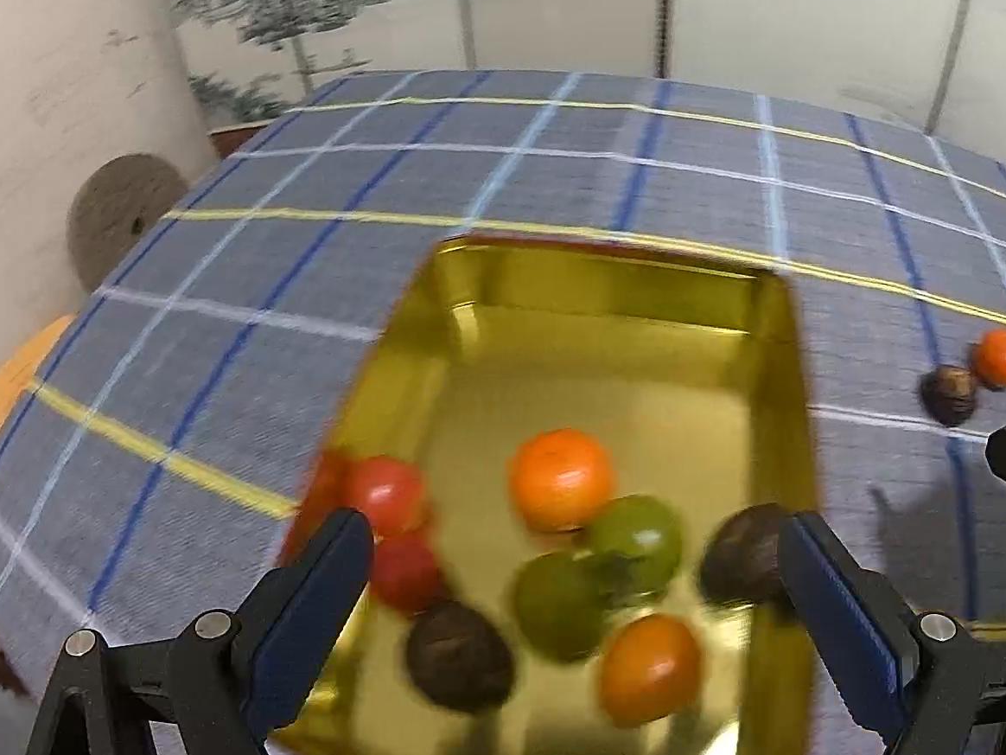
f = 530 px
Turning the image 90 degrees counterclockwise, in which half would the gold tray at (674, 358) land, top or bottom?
top
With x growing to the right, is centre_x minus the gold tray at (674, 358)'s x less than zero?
yes
